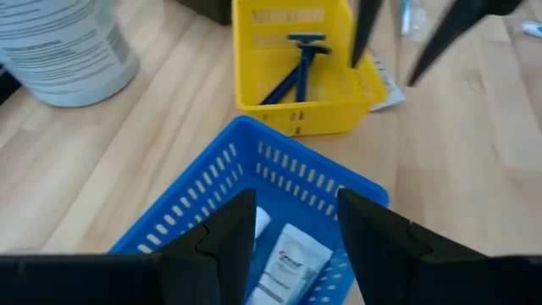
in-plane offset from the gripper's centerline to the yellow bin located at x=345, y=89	Right: 6.0 centimeters, up: 2.4 centimeters.
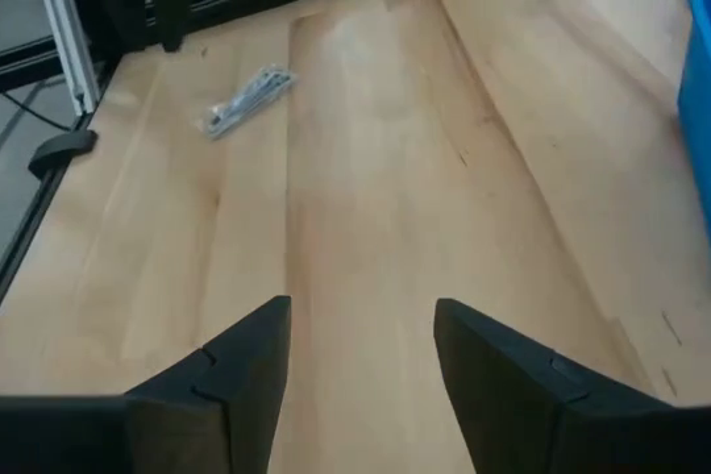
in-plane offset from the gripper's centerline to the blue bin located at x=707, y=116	Right: 14.7 centimeters, up: 4.2 centimeters.
